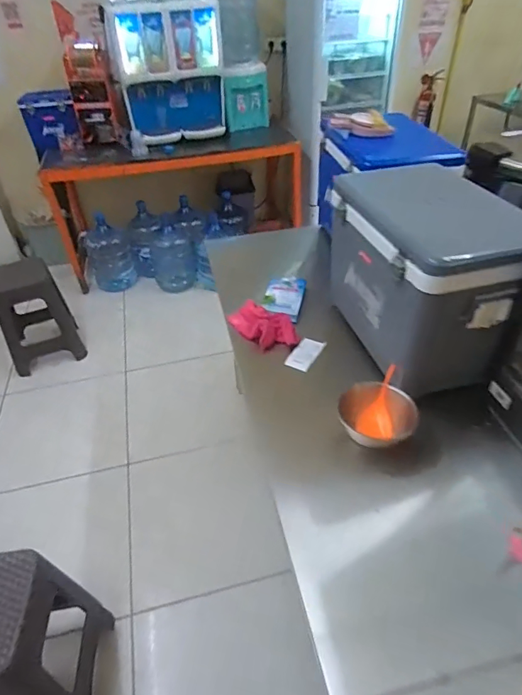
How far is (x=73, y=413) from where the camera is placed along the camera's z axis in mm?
2172

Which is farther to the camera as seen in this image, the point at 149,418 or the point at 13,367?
the point at 13,367

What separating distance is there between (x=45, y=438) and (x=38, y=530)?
0.478 metres

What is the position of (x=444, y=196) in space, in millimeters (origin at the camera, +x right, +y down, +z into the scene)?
(456, -376, 1115)

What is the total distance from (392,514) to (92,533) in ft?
3.777

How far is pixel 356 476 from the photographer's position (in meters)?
1.155

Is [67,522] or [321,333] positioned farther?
[67,522]

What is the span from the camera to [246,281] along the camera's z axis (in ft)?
7.774

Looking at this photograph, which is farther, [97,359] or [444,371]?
[97,359]

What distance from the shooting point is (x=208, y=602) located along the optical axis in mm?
1464

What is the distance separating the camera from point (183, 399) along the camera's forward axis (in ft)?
7.014

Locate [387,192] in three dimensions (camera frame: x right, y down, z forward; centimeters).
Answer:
(33.0, -40.4, 116.6)

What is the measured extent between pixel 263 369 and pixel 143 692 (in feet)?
3.384

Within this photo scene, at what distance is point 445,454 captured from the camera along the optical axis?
106.8cm

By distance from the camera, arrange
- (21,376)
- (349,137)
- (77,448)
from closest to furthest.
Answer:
(349,137)
(77,448)
(21,376)

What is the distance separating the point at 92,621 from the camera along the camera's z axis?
131.5cm

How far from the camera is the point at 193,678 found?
4.420 feet

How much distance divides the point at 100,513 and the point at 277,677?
0.865 metres

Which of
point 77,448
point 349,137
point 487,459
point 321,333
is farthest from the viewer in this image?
point 77,448

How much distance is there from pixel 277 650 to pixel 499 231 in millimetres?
1298

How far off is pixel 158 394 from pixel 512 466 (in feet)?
5.267

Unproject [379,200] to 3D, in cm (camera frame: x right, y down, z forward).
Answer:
(30.9, -38.4, 116.7)

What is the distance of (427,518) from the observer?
107.0 cm
